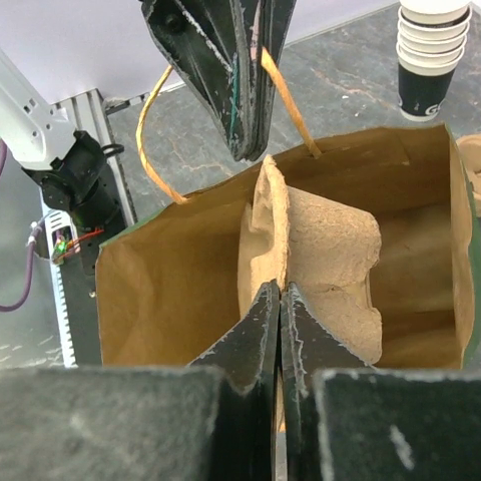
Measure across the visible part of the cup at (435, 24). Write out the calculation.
Physical span ≈ 8.5 cm
Opposite edges: (398, 24), (468, 24)
Apparent span = 468 − 398 = 70 px
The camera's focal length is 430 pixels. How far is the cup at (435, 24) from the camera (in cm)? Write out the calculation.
Depth = focal length × physical span / apparent span = 430 × 8.5 / 70 = 52.2 cm
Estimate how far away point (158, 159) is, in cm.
69.7
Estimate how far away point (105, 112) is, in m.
0.79
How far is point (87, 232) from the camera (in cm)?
61.7
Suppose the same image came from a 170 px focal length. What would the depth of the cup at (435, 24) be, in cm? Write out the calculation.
Depth = focal length × physical span / apparent span = 170 × 8.5 / 70 = 20.6 cm
